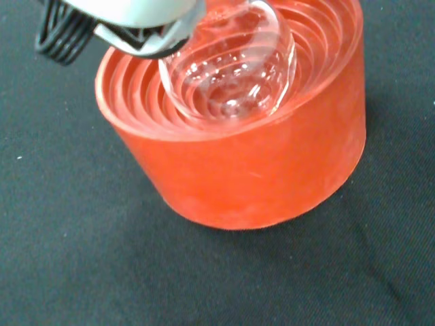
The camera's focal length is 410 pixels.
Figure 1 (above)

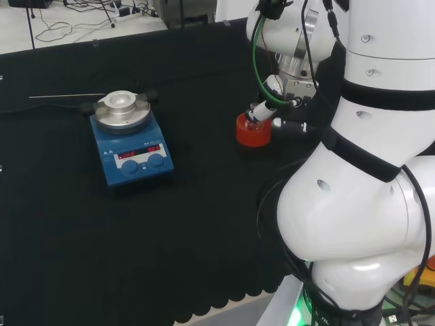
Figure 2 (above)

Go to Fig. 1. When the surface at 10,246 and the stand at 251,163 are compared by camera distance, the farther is the surface at 10,246.
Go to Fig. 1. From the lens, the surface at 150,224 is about 16.8 cm away.
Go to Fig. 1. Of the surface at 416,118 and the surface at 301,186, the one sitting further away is the surface at 416,118.
